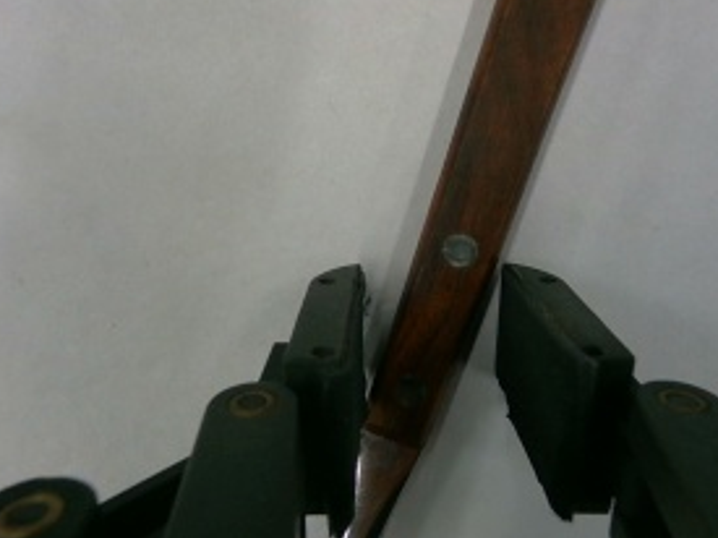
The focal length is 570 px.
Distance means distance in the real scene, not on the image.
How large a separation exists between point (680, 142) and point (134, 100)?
0.103 m

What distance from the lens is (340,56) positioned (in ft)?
0.349

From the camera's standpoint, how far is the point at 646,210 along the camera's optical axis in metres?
0.102

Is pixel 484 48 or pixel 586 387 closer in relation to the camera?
pixel 586 387

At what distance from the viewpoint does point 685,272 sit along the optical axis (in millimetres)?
102

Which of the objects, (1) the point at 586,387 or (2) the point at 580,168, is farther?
(2) the point at 580,168

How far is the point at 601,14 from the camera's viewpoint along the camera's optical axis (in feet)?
0.327

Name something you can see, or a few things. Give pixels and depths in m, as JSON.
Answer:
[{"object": "fork", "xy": [460, 259], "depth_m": 0.098}]

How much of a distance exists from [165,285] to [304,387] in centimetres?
5.8

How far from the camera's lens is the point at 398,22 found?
10.4 centimetres

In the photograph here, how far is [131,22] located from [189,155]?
0.090 feet

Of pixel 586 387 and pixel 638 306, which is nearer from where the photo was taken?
pixel 586 387

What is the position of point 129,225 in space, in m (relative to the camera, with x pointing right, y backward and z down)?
(-0.046, -0.115, -0.009)

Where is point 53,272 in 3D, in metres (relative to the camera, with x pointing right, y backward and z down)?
(-0.062, -0.118, 0.001)

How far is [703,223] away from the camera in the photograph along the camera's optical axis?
10.1 centimetres

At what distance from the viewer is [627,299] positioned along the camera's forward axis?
104 millimetres

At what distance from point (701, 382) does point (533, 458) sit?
0.046 meters

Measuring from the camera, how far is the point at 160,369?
11.7cm
